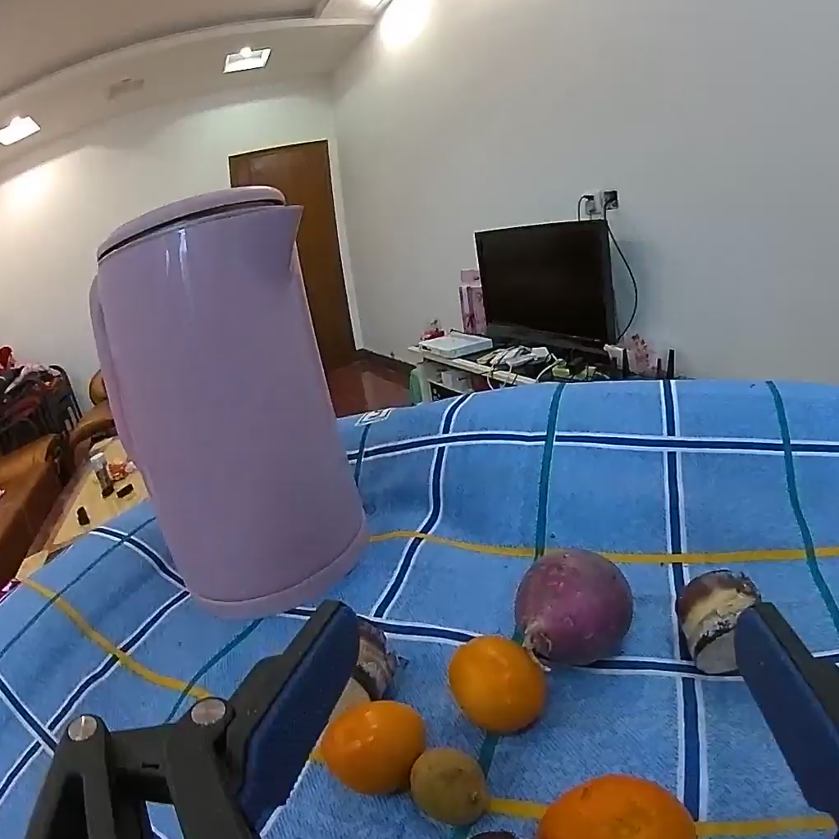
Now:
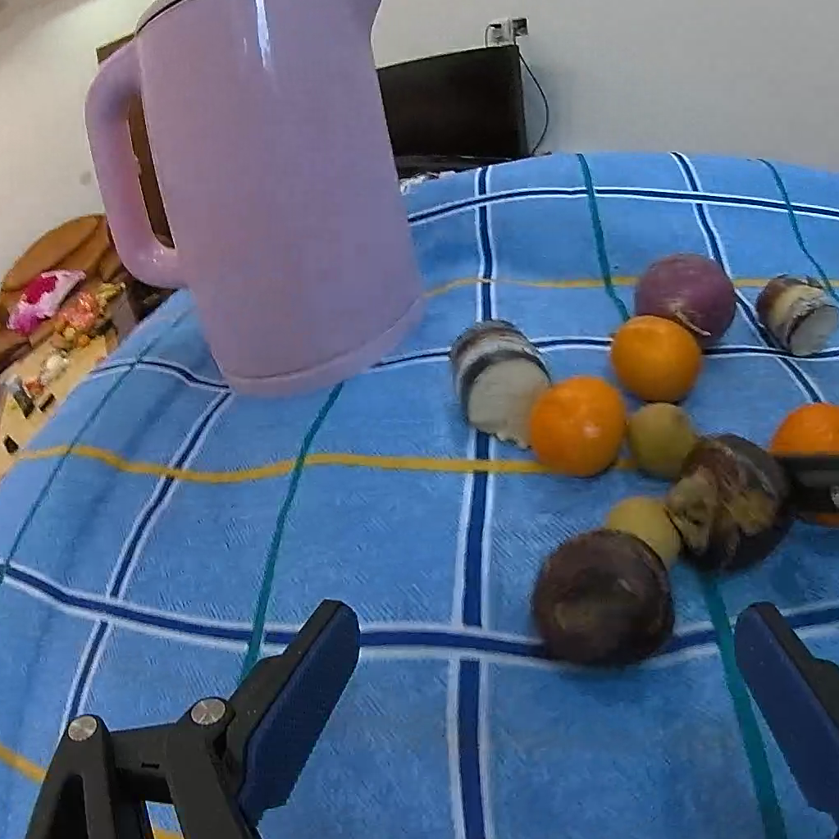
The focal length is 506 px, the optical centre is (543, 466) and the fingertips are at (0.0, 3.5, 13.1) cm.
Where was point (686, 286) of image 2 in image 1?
[549, 602]
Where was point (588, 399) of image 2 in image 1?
[379, 731]
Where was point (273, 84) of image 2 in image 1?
[201, 331]
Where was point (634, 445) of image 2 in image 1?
[415, 786]
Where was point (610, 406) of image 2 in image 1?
[406, 739]
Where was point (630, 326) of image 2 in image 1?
[475, 644]
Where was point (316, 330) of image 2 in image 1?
[245, 566]
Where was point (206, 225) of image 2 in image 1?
[152, 458]
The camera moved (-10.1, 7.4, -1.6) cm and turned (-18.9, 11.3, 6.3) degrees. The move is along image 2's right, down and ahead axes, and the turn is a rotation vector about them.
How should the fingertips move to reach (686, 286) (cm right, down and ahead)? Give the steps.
Match in image 1: (549, 602)
Lens distortion: noticeable, but triangulation still works here
Corrected for the turn = (549, 602) rotated by (18.9, -11.3, -6.3) degrees = (454, 437)
Shift in x = 454 - 686 = -232 px
Pixels from centre = 454 - 543 = -89 px
Depth = (focal length * move right - pixels from centre * move ahead) / shift = (506 * (-10.1) - (-89) * (-1.6)) / (-232) = (-5110.6 - 142.4) / (-232) = -5253 / (-232) = 22.6 cm
Right of the camera: about 6.9 cm
Down from the camera: about -8.7 cm
From the fingertips = (right, down, depth) - fingertips = (6.9, -8.7, 22.6) - (0.0, 3.5, 13.1) = (6.9, -12.2, 9.5) cm
If I closed now, would that point be between the fingertips? no
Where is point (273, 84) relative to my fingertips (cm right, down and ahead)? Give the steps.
Match in image 1: (201, 331)
Lens distortion: too large to triangulate
Depth: about 14.7 cm
Right of the camera: about -11.7 cm
Down from the camera: about -16.6 cm
From the fingertips = (right, down, depth) - fingertips = (-11.7, -16.6, 14.7) - (0.0, 3.5, 13.1) = (-11.7, -20.1, 1.6) cm
If I closed now, would that point be between the fingertips? no
